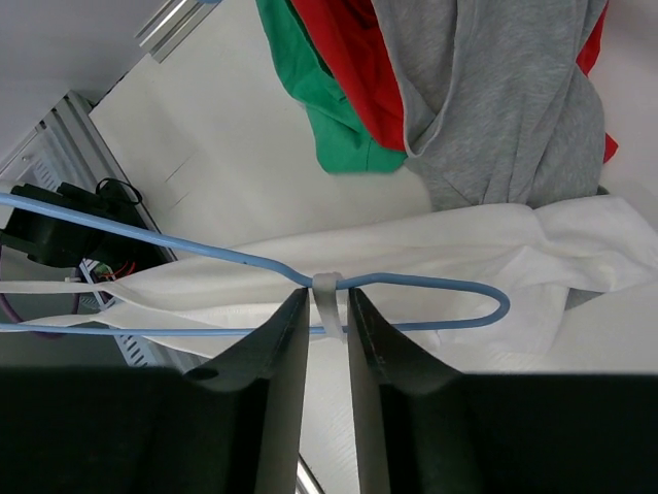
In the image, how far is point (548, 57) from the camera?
279 mm

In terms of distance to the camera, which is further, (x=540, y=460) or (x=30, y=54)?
(x=30, y=54)

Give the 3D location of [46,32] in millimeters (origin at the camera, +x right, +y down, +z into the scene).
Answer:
(-396, -300, 563)

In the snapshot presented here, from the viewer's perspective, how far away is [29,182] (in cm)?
63.7

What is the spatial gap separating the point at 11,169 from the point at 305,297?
2.438 feet

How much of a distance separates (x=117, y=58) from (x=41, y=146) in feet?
0.620

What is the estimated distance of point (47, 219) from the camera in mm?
407

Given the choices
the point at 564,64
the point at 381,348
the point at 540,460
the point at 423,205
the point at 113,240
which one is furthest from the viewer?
the point at 113,240

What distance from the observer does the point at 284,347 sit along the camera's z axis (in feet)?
0.302

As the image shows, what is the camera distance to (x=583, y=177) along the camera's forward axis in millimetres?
357

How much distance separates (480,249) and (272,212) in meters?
0.241

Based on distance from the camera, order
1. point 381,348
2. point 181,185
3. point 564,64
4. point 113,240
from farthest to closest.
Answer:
point 181,185 > point 113,240 > point 564,64 > point 381,348

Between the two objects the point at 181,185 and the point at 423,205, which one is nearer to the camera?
the point at 423,205

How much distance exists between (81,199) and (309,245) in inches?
10.94

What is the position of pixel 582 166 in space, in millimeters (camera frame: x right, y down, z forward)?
(226, -71, 355)

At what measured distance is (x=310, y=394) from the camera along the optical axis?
42.0 cm

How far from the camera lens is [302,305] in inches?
5.12

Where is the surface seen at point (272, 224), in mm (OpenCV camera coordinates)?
(-67, -27, 479)

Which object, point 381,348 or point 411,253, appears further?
point 411,253

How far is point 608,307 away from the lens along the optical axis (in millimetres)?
350

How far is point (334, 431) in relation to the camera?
0.404 m

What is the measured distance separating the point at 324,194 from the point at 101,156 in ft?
1.209

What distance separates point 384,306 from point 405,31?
221mm
